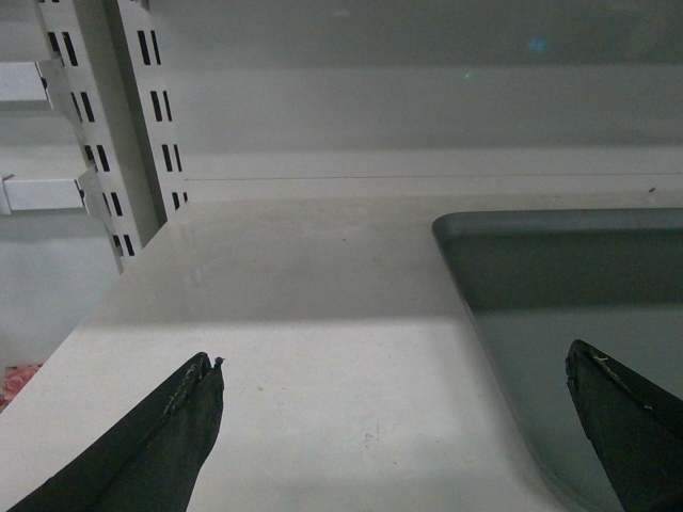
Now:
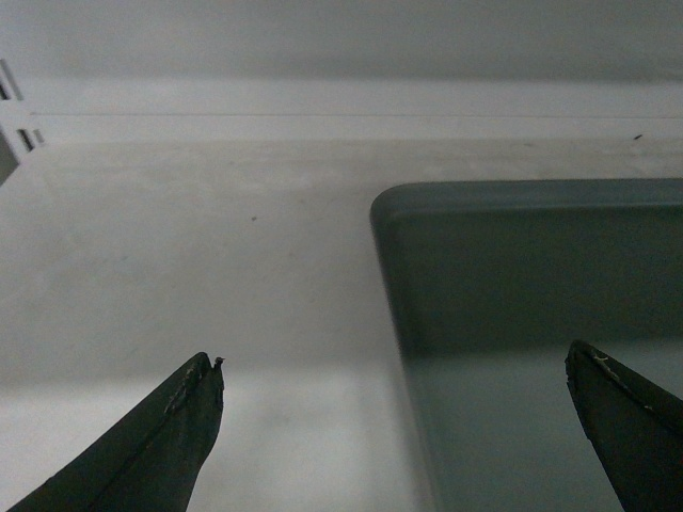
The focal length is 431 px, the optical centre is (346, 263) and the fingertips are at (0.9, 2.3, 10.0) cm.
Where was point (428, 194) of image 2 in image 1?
[475, 219]
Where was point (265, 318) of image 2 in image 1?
[359, 292]
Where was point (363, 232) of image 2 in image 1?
[426, 246]
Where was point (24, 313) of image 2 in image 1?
[192, 287]
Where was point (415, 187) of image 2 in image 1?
[464, 215]
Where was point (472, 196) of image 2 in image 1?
[508, 221]
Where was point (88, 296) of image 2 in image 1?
[233, 279]
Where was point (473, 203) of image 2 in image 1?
[510, 226]
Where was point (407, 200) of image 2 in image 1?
[458, 223]
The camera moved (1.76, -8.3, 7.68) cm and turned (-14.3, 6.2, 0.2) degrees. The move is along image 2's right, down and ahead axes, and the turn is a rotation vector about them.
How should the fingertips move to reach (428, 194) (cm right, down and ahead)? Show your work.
In image 1: (475, 219)
Lens distortion: small
Without the rotation = (475, 219) rotated by (14.3, -6.2, -0.2) degrees = (431, 107)
Parallax in y = 107 - 194 = -87 px
Pixels from centre = 107 - 263 = -156 px
Depth = (focal length * move down - pixels from centre * move ahead) / parallax = (431 * (-8.3) - (-156) * 7.68) / (-87) = (-3577.3 - (-1198.08)) / (-87) = -2379.22 / (-87) = 27.3 cm
Right of the camera = (x - centre x) * depth / focal length = (428 - 346) * 27.3 / 431 = 5.2 cm
Down from the camera = (y - centre y) * depth / focal length = (194 - 263) * 27.3 / 431 = -4.4 cm
Offset = (right, down, depth) - fingertips = (5.2, -4.4, 27.3) - (0.9, 2.3, 10.0) = (4.3, -6.7, 17.3) cm
Would closing now pinch that exact spot? no
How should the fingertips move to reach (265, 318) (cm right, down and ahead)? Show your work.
In image 1: (359, 292)
Lens distortion: small
Without the rotation = (359, 292) rotated by (14.3, -6.2, -0.2) degrees = (312, 183)
Parallax in y = 183 - 318 = -135 px
Pixels from centre = 183 - 263 = -80 px
Depth = (focal length * move down - pixels from centre * move ahead) / parallax = (431 * (-8.3) - (-80) * 7.68) / (-135) = (-3577.3 - (-614.4)) / (-135) = -2962.9 / (-135) = 21.9 cm
Right of the camera = (x - centre x) * depth / focal length = (265 - 346) * 21.9 / 431 = -4.1 cm
Down from the camera = (y - centre y) * depth / focal length = (318 - 263) * 21.9 / 431 = 2.8 cm
Offset = (right, down, depth) - fingertips = (-4.1, 2.8, 21.9) - (0.9, 2.3, 10.0) = (-5.0, 0.5, 11.9) cm
Would closing now pinch that exact spot? no
